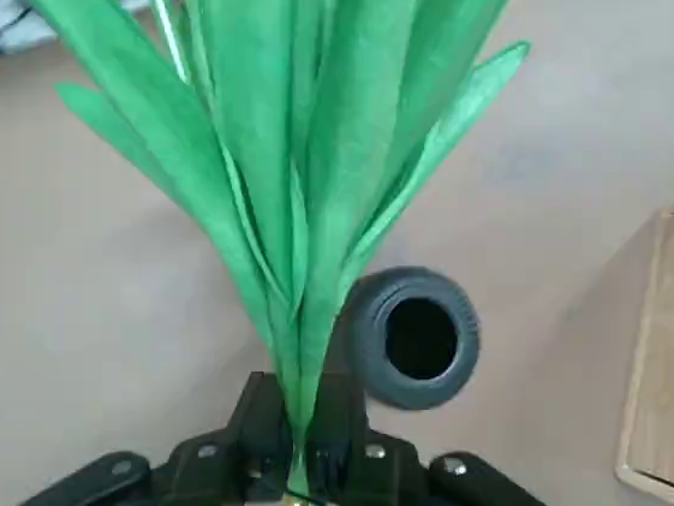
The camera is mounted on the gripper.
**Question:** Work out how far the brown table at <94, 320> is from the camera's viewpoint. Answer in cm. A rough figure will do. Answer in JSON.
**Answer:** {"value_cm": 43}

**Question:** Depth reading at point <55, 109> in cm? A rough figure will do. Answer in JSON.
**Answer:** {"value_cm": 45}

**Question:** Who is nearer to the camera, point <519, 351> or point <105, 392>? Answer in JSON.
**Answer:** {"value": "point <105, 392>"}

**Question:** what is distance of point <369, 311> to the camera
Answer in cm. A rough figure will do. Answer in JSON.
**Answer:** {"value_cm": 29}

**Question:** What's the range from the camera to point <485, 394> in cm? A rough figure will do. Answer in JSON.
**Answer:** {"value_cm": 51}

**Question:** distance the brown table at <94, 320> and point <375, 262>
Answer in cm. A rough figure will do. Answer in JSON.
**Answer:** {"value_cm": 28}

